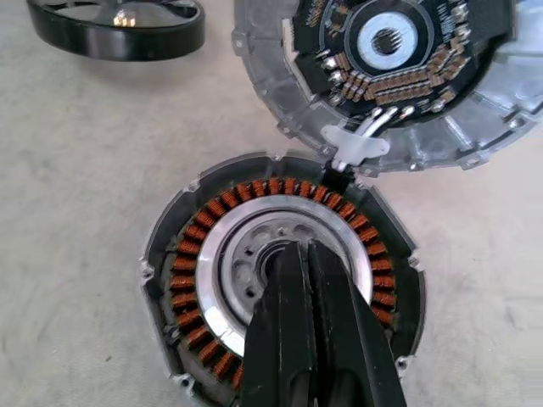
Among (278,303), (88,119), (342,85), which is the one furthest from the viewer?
(88,119)

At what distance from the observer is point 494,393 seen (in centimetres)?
10.7

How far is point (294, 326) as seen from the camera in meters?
0.063

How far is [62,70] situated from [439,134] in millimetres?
168

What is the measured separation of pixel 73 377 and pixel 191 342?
3.8 centimetres

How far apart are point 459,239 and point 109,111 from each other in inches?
6.33

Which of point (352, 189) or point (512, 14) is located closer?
point (512, 14)

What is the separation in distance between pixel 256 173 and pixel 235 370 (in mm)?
63

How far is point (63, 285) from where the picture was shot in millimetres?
110

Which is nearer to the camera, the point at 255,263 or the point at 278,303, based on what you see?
the point at 278,303

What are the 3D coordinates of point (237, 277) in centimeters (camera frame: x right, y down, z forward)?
(-0.9, 2.2, 10.1)

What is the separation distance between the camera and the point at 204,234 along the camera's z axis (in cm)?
10.5

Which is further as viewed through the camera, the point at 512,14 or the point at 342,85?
the point at 342,85

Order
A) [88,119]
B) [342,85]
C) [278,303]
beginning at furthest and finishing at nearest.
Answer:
[88,119]
[342,85]
[278,303]

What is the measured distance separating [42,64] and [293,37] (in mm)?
137

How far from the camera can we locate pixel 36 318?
0.340 ft

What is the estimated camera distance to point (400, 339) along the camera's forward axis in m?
0.099

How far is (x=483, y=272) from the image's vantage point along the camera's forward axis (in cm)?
12.9

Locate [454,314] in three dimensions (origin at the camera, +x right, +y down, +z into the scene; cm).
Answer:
(6.7, 4.0, 11.9)

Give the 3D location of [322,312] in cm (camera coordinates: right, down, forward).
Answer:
(1.1, 2.2, 6.7)

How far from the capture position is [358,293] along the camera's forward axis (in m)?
0.073

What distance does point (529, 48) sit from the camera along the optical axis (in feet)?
0.237

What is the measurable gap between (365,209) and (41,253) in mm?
112
